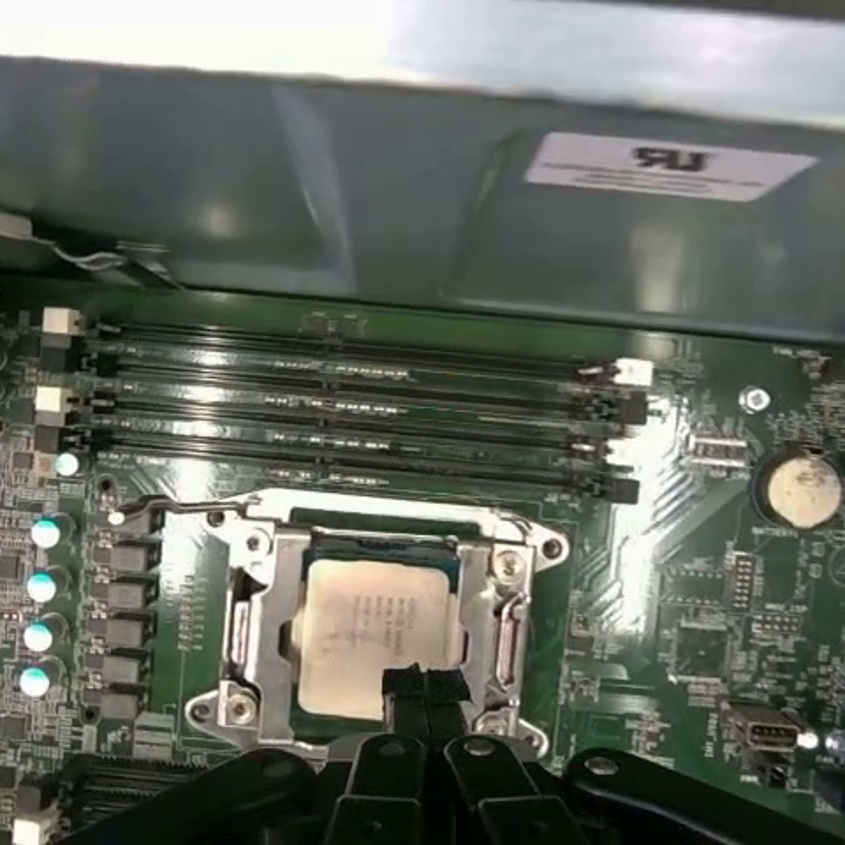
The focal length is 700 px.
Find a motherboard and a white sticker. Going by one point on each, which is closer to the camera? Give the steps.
Motherboard: at (141, 532), depth ≈ 19.2 cm
White sticker: at (599, 162), depth ≈ 8.5 cm
Compare the depths: 8.5 < 19.2
Closer to the camera: white sticker
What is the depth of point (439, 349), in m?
0.195
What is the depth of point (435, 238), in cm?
12.8
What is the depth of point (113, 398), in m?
0.194
